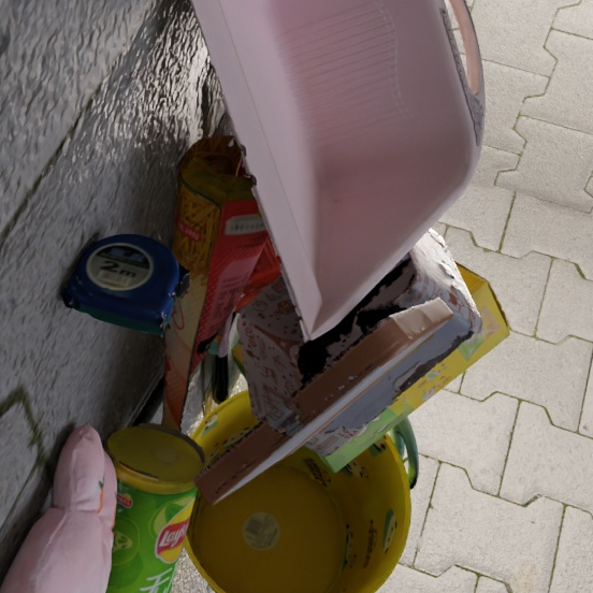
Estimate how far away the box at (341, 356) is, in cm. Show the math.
Edges: (437, 233), (205, 502)
Physical size ≈ 25.7 cm
Size in the image = √((437 - 205)² + (502 - 233)²) = 355 px
Focal length ≈ 990 px
Distance from the camera = focal length × physical size / size in the image = 990 × 25.7 / 355 = 71.7 cm
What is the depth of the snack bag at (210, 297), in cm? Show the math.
Edges: (205, 137), (180, 426)
Physical size ≈ 20.5 cm
Size in the image = √((205 - 180)² + (426 - 137)²) = 290 px
Distance from the camera = focal length × physical size / size in the image = 990 × 20.5 / 290 = 70.0 cm
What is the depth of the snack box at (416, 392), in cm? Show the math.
Edges: (478, 274), (335, 472)
Physical size ≈ 22.5 cm
Size in the image = √((478 - 335)² + (472 - 274)²) = 244 px
Distance from the camera = focal length × physical size / size in the image = 990 × 22.5 / 244 = 91.3 cm
